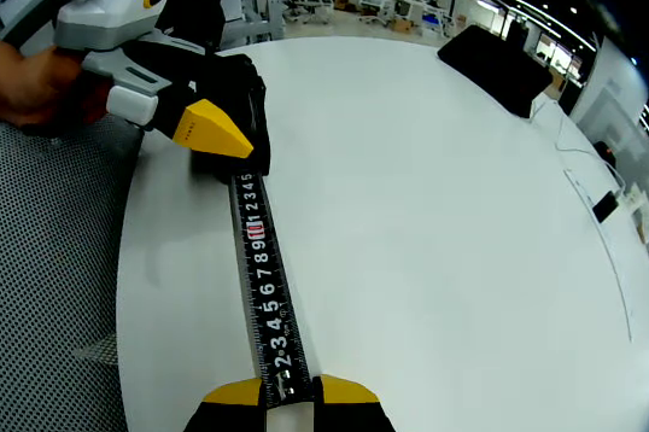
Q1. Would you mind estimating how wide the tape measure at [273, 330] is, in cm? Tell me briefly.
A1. The tape measure at [273, 330]: about 2 cm.

